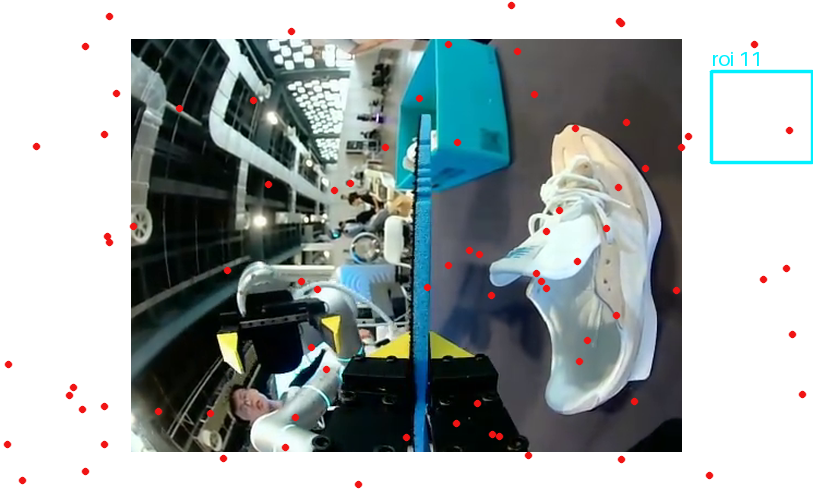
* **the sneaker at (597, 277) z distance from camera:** 0.11 m
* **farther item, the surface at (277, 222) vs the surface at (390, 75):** the surface at (277, 222)
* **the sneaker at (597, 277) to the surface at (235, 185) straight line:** 6.95 m
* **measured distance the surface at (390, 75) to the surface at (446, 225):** 7.45 m
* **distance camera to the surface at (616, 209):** 0.13 m
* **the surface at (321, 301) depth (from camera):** 0.26 m
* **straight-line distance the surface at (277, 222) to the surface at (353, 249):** 5.22 m
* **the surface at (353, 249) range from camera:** 3.32 m
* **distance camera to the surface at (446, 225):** 0.66 m
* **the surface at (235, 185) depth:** 4.83 m
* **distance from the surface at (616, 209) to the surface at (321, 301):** 0.32 m
